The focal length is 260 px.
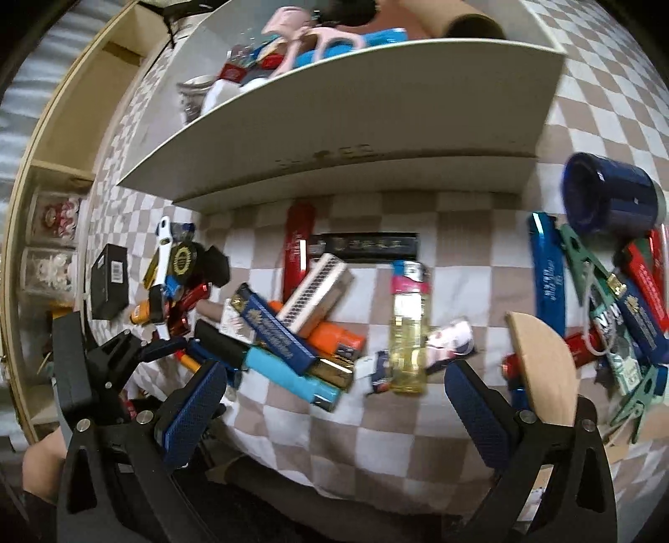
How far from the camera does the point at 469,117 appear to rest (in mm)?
81

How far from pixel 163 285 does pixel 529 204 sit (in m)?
0.352

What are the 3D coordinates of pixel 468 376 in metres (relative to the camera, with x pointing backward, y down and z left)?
(-0.090, 0.036, -0.053)

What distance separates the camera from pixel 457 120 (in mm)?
86

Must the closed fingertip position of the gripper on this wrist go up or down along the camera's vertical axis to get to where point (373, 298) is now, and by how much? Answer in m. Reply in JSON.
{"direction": "up", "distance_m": 0.029}

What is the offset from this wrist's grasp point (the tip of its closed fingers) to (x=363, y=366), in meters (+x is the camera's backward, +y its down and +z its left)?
(-0.034, 0.016, -0.016)

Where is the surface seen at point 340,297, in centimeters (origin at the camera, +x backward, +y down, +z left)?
(-18.2, 0.7, -0.2)

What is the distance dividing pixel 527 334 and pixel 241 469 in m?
0.429

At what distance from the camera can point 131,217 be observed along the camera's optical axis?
335 mm

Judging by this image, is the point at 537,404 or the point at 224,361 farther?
the point at 224,361

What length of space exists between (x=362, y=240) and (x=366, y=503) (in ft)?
0.700

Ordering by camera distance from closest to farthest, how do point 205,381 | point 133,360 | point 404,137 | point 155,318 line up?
point 205,381
point 404,137
point 133,360
point 155,318

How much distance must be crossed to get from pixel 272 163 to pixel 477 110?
0.121 m

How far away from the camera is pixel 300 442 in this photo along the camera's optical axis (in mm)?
183

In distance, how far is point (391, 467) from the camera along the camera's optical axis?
15.1cm

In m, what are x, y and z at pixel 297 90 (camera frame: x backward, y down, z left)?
(-0.080, -0.078, 0.016)

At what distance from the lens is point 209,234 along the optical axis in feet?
0.833

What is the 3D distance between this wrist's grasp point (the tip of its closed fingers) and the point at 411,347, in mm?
47

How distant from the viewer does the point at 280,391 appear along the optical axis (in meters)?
0.190

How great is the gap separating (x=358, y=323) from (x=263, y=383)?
9.7 cm

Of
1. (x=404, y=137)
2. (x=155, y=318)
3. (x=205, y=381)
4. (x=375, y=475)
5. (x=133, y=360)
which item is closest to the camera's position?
(x=205, y=381)

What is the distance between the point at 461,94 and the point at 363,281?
132mm

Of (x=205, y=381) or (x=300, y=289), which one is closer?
(x=205, y=381)

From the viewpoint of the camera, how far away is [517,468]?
4.2 cm

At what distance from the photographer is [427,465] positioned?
141 mm

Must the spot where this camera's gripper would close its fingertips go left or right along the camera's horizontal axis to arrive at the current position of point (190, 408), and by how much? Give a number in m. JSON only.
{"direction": "left", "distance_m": 0.052}
